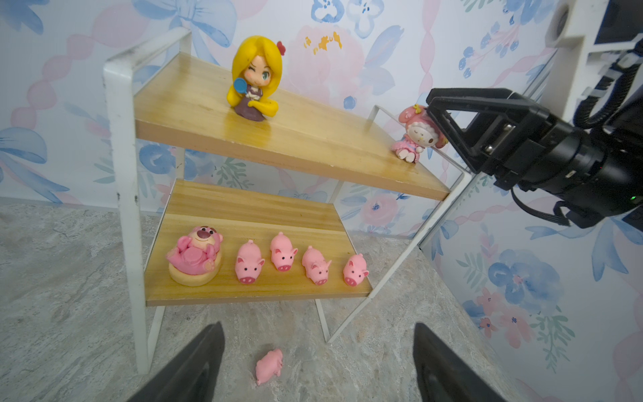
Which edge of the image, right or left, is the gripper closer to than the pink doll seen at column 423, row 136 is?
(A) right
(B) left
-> B
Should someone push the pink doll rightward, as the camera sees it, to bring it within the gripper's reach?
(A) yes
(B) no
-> B
